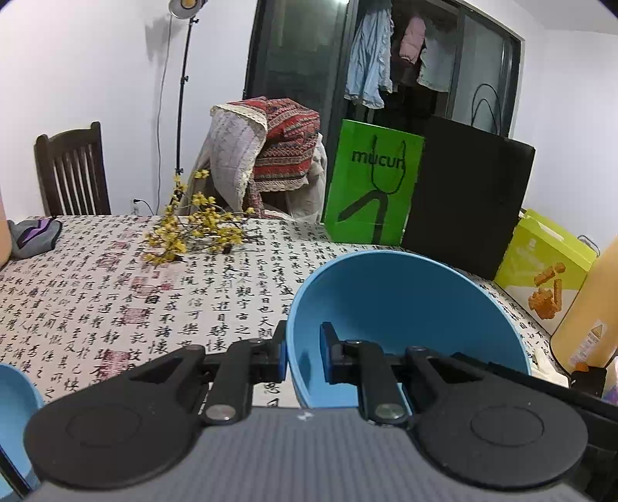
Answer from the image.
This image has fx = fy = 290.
### What distance is the spot at column 426, row 360 from the camera at? Round it. Tell me briefly.
The camera is 9 cm from the spot at column 426, row 360.

### Depth reading at the spot at column 438, row 282? Round it. Tell me briefly.
Roughly 19 cm from the viewpoint.

### What distance is the spot at column 506, row 282 from the camera at? Round it. Tell me briefly.
About 55 cm from the camera.

### Taking the spot at column 121, row 345 as the closer one, how much farther is the spot at column 304, row 23? Round it. Tell me briefly.
122 cm behind.

### Depth reading at the spot at column 97, row 218? Round it. Tell me briefly.
I'd estimate 60 cm.

### The spot at column 148, row 101 — depth? Round it. Tell me briefly.
139 cm or so.

### If you stretched a string from the spot at column 148, row 101 straight to the spot at column 506, row 282, how long would it be? Round it. Tell me briefly.
Straight line: 195 cm.

### How much distance lies between the spot at column 97, row 218 and the spot at column 121, row 345, point to point? Round it. Tell me briefly.
Looks like 48 cm.

